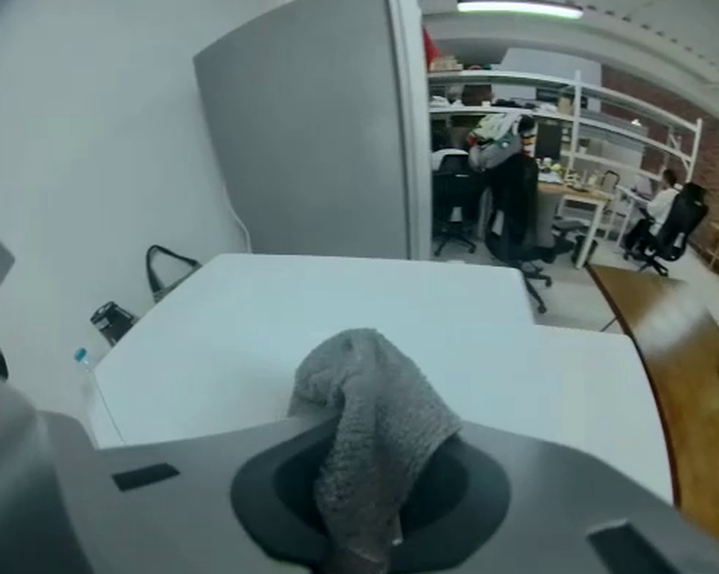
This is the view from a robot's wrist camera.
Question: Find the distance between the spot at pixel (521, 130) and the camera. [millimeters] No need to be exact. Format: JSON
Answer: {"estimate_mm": 908}

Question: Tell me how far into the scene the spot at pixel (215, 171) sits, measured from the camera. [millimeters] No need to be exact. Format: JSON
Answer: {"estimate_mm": 617}

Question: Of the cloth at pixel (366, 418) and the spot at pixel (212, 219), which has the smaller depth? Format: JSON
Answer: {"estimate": "cloth at pixel (366, 418)"}

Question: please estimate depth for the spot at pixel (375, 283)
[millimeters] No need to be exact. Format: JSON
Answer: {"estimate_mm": 221}

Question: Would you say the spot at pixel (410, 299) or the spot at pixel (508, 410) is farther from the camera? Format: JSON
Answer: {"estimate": "spot at pixel (410, 299)"}

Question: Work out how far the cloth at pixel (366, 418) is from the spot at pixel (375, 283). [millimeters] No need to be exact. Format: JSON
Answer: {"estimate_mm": 148}

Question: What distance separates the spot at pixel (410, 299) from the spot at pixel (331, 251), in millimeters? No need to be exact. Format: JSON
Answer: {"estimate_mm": 481}

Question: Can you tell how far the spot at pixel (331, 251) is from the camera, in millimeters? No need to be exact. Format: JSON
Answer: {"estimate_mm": 644}

